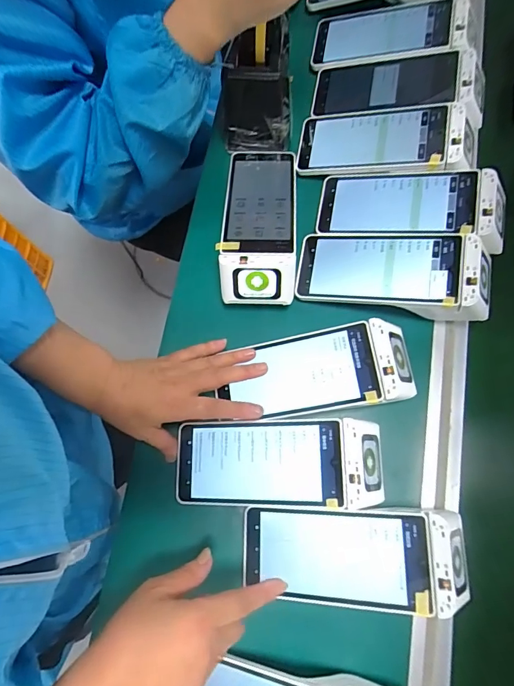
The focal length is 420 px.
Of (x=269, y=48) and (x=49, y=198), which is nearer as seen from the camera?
(x=269, y=48)

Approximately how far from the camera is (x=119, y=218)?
2.251 feet

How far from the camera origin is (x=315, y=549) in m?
0.39

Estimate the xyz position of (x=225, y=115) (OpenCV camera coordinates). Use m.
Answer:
(-0.037, -0.266, 0.492)

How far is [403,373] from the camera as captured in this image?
15.91 inches

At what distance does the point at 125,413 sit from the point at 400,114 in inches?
16.47

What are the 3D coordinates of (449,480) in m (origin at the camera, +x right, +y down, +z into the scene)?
(0.189, 0.136, 0.413)

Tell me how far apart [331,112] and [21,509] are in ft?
1.62

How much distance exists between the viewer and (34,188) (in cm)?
45.3

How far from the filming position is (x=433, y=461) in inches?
16.73

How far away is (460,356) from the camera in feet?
1.47

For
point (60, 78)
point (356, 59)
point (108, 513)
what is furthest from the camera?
point (356, 59)

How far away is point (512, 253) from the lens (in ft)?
1.56

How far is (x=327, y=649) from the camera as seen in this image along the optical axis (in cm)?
39.4

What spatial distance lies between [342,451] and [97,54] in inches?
18.25

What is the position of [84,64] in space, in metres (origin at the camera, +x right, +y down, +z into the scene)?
(-0.164, -0.265, 0.400)

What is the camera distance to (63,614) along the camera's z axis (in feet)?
1.19

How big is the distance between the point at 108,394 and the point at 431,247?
339mm

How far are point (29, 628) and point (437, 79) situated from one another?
0.58 m

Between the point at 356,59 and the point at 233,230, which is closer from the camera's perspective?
the point at 233,230

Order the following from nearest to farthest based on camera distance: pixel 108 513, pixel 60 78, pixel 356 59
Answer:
pixel 60 78
pixel 108 513
pixel 356 59
